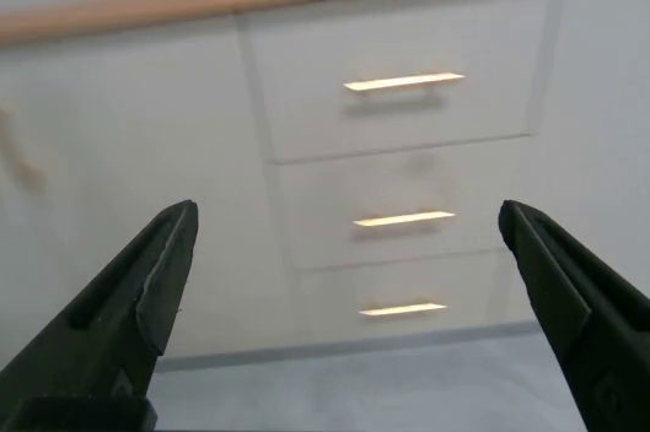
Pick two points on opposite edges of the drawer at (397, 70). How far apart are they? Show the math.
Actual size ≈ 38.1 cm
Edge pixels: (262, 87), (539, 54)
Size in pixels = √((539 - 262)² + (87 - 54)²) = 279 px
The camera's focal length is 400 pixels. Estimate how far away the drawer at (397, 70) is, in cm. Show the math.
Depth = focal length × actual size / size in pixels = 400 × 38.1 / 279 = 54.6 cm
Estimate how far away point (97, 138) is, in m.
0.57
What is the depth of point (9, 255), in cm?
68.8
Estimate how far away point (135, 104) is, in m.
0.55
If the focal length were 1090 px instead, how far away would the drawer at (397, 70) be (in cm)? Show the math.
Depth = focal length × actual size / size in pixels = 1090 × 38.1 / 279 = 148.8 cm
